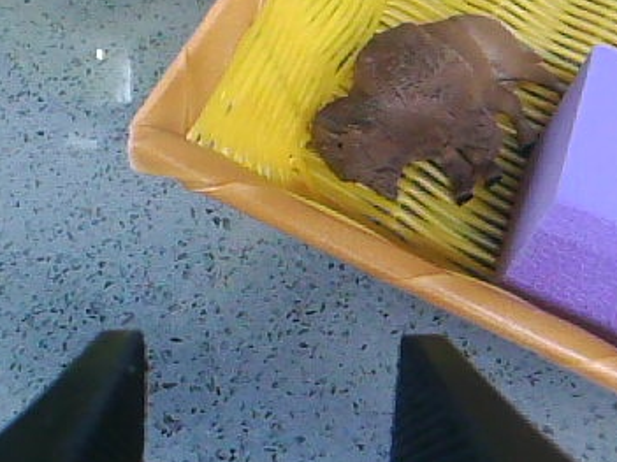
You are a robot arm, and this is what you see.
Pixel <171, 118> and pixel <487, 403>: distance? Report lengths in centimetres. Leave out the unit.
14.2
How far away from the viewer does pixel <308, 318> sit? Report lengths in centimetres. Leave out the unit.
28.1
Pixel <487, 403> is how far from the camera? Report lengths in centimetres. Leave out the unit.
9.6
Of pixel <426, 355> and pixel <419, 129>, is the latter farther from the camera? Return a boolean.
true
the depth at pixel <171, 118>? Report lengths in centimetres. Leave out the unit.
21.9
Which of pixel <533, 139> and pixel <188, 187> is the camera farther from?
pixel <533, 139>
